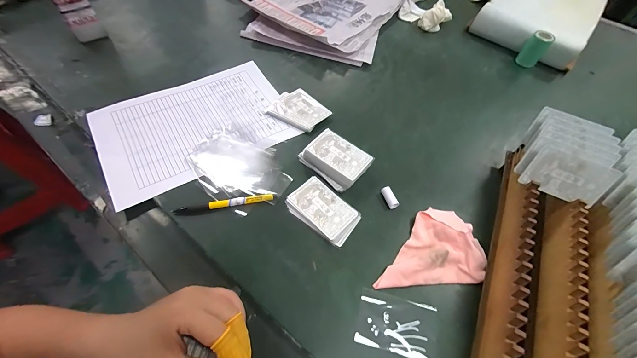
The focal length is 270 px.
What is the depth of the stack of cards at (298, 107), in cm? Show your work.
Opposite edges: (279, 95), (317, 124)
True size ≈ 8.3 cm
Size in the image = √((317 − 279)² + (124 − 95)²) = 48 px
Distance = focal length × true size ÷ size in the image = 270 × 8.3 ÷ 48 = 46.7 cm
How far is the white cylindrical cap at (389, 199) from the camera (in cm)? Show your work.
Opposite edges: (383, 187), (395, 208)
True size ≈ 3.4 cm
Size in the image = √((395 − 383)² + (208 − 187)²) = 24 px
Distance = focal length × true size ÷ size in the image = 270 × 3.4 ÷ 24 = 38.2 cm
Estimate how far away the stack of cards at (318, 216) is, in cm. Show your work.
Opposite edges: (296, 189), (352, 231)
True size ≈ 9.6 cm
Size in the image = √((352 − 296)² + (231 − 189)²) = 70 px
Distance = focal length × true size ÷ size in the image = 270 × 9.6 ÷ 70 = 37.0 cm
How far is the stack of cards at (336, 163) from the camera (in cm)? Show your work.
Opposite edges: (313, 139), (359, 177)
True size ≈ 9.0 cm
Size in the image = √((359 − 313)² + (177 − 139)²) = 60 px
Distance = focal length × true size ÷ size in the image = 270 × 9.0 ÷ 60 = 40.5 cm
